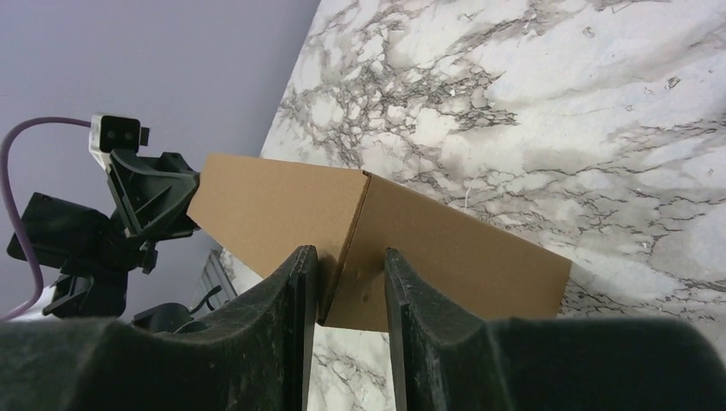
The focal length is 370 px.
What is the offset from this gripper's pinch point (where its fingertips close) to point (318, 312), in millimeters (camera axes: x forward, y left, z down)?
(-6, 13, 22)

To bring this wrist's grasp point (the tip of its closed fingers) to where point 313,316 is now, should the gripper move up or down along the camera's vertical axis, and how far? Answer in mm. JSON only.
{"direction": "down", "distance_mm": 18}

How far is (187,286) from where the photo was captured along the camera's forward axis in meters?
0.823

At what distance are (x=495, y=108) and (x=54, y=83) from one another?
693 millimetres

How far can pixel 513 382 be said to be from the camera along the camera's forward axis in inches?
1.17

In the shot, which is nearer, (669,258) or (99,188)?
(669,258)

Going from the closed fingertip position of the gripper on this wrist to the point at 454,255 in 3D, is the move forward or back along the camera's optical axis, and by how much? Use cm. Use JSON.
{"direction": "forward", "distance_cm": 3.1}

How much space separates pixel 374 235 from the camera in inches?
5.96

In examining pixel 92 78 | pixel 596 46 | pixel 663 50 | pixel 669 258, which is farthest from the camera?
pixel 92 78

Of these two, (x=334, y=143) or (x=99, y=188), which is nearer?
(x=334, y=143)

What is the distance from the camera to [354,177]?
6.07 inches

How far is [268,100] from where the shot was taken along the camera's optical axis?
31.05 inches

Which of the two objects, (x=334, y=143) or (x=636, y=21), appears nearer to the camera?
(x=636, y=21)

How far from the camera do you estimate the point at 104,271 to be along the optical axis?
421 millimetres

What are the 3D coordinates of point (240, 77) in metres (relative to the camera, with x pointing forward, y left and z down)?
(0.746, 0.252, -0.263)

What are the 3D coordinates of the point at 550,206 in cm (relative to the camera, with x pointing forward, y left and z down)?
(27.0, -13.5, -0.1)

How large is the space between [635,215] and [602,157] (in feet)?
0.152

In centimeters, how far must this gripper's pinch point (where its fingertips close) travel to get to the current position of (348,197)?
2.3

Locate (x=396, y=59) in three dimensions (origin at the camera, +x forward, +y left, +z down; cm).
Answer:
(47.2, -4.0, -18.9)

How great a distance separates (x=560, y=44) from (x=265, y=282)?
0.309m

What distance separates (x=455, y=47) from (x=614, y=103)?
0.187 meters

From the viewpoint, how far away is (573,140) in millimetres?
270

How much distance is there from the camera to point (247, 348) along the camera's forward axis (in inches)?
2.36

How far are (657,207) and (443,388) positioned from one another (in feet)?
0.777

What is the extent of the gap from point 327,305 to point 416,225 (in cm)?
5.2

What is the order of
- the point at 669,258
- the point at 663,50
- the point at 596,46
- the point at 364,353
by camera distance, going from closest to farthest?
the point at 669,258 → the point at 663,50 → the point at 596,46 → the point at 364,353

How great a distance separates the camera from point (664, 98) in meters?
0.232
